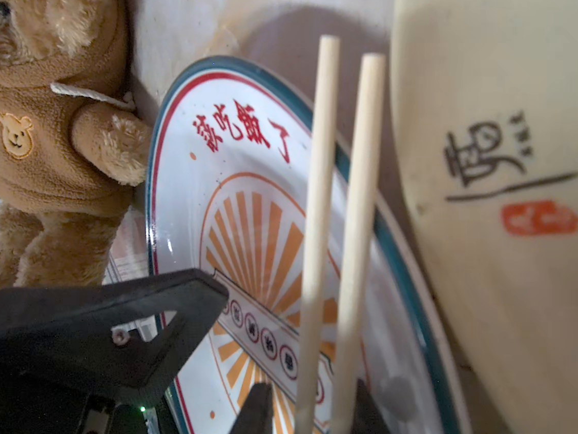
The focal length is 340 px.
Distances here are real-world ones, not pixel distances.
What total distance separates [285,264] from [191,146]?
0.067 m

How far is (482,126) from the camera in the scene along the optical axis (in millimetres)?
61

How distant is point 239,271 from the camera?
5.97 inches

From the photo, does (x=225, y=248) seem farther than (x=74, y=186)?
No

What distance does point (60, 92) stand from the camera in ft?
0.796

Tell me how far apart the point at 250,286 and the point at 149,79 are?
17.3 centimetres

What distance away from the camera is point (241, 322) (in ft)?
0.519

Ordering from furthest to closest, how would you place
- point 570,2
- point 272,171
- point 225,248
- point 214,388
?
point 214,388 > point 225,248 > point 272,171 > point 570,2

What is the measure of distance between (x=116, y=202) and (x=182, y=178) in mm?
155

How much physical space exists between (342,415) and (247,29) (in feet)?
0.422

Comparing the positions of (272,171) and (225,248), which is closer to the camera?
(272,171)

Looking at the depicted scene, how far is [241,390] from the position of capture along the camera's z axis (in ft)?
0.552

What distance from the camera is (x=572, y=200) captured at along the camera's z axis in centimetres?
5.5

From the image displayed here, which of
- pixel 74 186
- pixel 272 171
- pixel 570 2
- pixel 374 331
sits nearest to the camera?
pixel 570 2

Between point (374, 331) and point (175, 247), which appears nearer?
point (374, 331)

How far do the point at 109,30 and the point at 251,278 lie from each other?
8.12 inches

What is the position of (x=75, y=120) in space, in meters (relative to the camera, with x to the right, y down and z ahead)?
(-0.151, -0.064, 0.251)

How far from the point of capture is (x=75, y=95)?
25.1 centimetres

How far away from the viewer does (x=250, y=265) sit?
14.3 centimetres

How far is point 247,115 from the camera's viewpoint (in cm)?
10.8

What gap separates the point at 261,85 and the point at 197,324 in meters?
0.084

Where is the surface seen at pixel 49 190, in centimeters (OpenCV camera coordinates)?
(-17.8, -1.8, 26.6)

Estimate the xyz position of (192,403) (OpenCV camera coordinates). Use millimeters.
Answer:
(-54, 98, 198)
